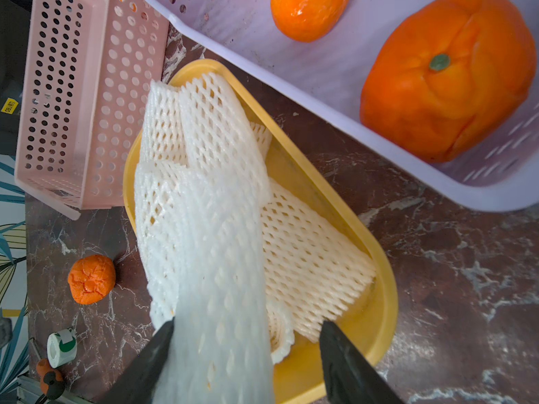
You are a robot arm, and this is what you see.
> On which side, left or right, of the fingers is the orange near (306, 19)?
right
> Quick one: in the hand's frame, is the orange near (306, 19) up or down from the tool line, and how far? In mm, please. No need to be exact.
126 up
> How far ahead of the fingertips is the orange near (306, 19), measured along the gripper's pointing direction? In mm, please. No need to be exact.
155
